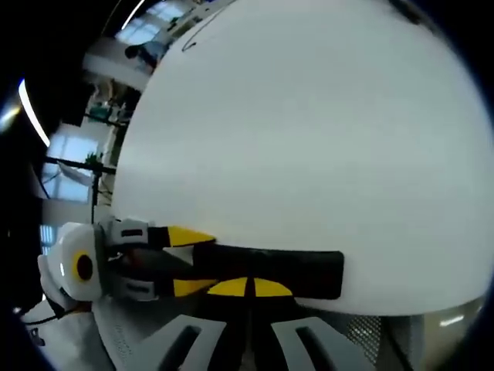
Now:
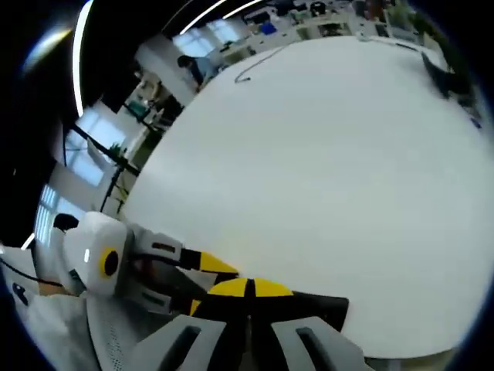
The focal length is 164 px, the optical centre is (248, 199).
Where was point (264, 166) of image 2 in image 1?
[222, 117]
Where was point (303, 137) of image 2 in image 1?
[257, 77]
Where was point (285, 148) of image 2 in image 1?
[240, 92]
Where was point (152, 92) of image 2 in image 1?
[108, 92]
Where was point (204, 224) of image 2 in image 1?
[178, 195]
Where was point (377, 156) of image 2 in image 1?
[343, 76]
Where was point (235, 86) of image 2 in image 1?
[185, 55]
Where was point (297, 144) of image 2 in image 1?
[252, 84]
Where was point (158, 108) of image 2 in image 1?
[120, 104]
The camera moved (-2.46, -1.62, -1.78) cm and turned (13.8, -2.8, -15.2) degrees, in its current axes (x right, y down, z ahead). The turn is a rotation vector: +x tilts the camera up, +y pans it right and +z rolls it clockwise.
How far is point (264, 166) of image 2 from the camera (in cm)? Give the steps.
In image 1: (222, 117)
Lens distortion: too large to triangulate
Depth ≈ 23.9 cm
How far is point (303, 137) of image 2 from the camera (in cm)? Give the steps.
In image 1: (257, 77)
Lens distortion: too large to triangulate
Depth ≈ 22.5 cm
